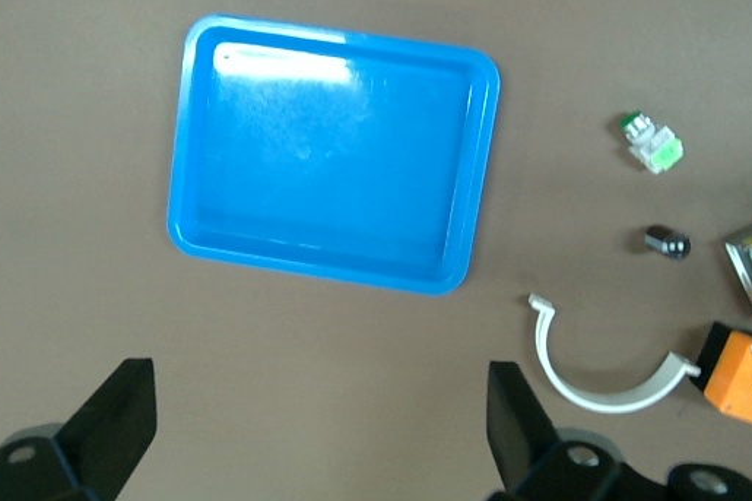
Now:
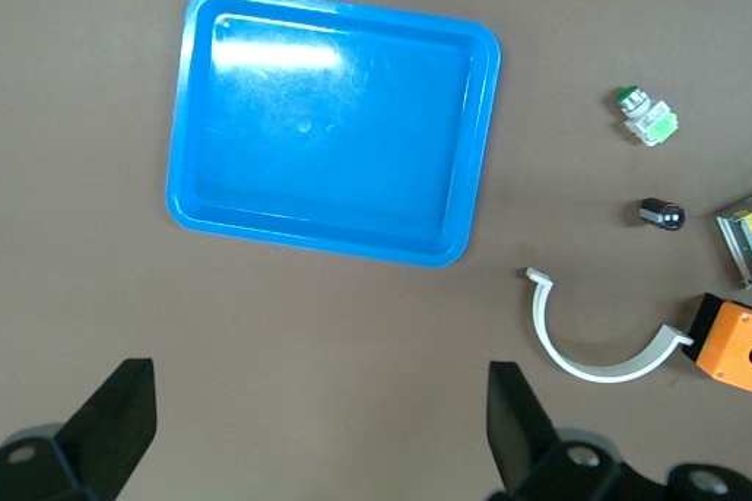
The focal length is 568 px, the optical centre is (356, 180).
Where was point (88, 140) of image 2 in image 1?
[91, 167]
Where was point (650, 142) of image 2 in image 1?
[655, 168]
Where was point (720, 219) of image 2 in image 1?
[729, 246]
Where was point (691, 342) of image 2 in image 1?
[698, 372]
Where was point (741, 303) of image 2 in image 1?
[750, 332]
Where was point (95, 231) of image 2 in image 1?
[99, 256]
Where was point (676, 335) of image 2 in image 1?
[683, 364]
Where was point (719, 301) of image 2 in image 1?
[727, 331]
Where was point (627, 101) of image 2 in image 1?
[630, 127]
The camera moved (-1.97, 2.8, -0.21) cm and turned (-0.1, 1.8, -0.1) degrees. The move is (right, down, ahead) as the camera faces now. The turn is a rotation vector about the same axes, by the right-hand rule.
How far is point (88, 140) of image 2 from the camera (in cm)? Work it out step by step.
Match in image 1: (91, 167)
Lens distortion: small
Without the rotation = (91, 167) rotated by (0.1, -1.8, 0.1) degrees = (69, 165)
Parallax in y = 165 - 140 = 25 px
Pixels from centre = 165 - 180 = -15 px
Depth = (focal length * move down - pixels from centre * move ahead) / parallax = (568 * 2.8 - (-15) * (-0.21)) / 25 = (1590.4 - 3.15) / 25 = 1587.25 / 25 = 63.5 cm
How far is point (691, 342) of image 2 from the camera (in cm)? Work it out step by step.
Match in image 1: (698, 372)
Lens distortion: small
Without the rotation = (698, 372) rotated by (0.1, -1.8, 0.1) degrees = (674, 368)
Parallax in y = 368 - 342 = 26 px
Pixels from centre = 368 - 180 = 188 px
Depth = (focal length * move down - pixels from centre * move ahead) / parallax = (568 * 2.8 - 188 * (-0.21)) / 26 = (1590.4 - (-39.48)) / 26 = 1629.88 / 26 = 62.7 cm
